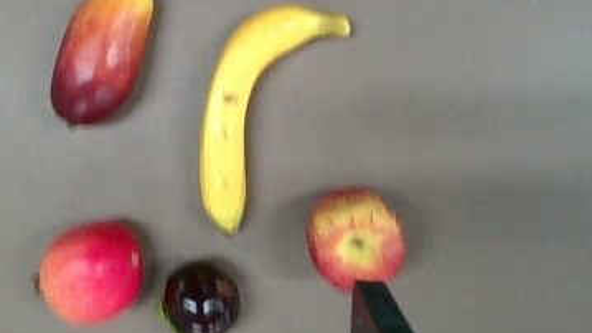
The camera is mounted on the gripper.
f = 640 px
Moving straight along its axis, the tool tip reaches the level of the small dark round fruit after 29 cm.
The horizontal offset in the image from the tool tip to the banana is 6 cm to the right.
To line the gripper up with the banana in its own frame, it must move 6 cm up.
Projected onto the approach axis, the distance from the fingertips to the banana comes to 33 cm.
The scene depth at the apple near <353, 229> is 45 cm.
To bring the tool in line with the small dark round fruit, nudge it right.
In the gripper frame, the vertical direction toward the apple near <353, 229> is down.
